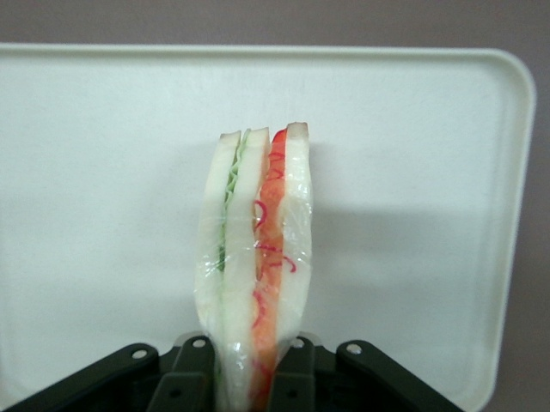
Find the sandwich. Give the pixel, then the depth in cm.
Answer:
(256, 267), 12.2 cm

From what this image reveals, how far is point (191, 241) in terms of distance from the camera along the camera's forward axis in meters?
0.24

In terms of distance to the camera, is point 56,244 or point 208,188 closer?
point 208,188

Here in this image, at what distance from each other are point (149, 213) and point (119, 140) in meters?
0.05

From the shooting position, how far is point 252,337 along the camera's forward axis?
0.11 metres

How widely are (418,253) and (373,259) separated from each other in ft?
0.10

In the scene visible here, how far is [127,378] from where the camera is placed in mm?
104

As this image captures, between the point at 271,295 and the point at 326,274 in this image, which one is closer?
the point at 271,295

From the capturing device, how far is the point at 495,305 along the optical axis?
23.8cm

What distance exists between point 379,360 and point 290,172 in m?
0.08

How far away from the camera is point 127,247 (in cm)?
23.7

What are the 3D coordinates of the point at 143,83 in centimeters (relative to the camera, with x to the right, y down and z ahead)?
(-8.7, -8.3, 21.7)

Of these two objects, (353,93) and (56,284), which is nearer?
(353,93)

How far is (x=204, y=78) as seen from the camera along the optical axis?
216mm

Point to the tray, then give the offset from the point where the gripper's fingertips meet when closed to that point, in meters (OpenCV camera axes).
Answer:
[103,172], offset (-0.107, -0.079, 0.064)

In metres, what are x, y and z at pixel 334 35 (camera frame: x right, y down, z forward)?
(0.037, -0.112, 0.212)

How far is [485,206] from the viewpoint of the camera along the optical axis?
0.23 meters

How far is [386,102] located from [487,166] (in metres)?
0.08

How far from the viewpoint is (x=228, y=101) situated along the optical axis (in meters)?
0.22
